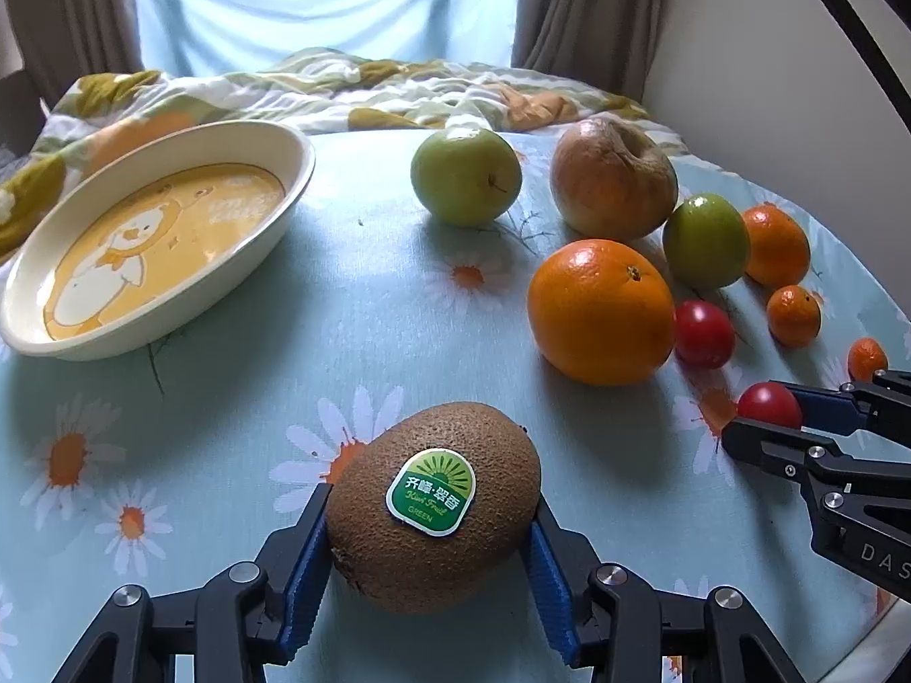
(1) If a reach ended at the large orange seen at (x=602, y=310) instead of the kiwi seen at (x=407, y=571), which way must the arm go to fix it, right or left?
Solution: left
(2) If a robot planned a grasp for the sticker seen at (x=430, y=495) assuming it was the size of the kiwi seen at (x=407, y=571), would it underestimate or overestimate the object's width?
Solution: overestimate
(3) To reach the cream duck-print bowl seen at (x=195, y=206) from the image centre, should the gripper move away from or towards the image's right edge?
Solution: away from
(4) If this image were a map with north pointing up, which of the kiwi seen at (x=407, y=571) or the large orange seen at (x=602, y=310) would lie further north?
Solution: the large orange
(5) Does the large orange seen at (x=602, y=310) appear somewhere other than right of the photo's centre?
Solution: no
(6) Could a hand that only just wraps around the kiwi seen at (x=407, y=571) manage to wrap around the sticker seen at (x=430, y=495)?
Solution: yes
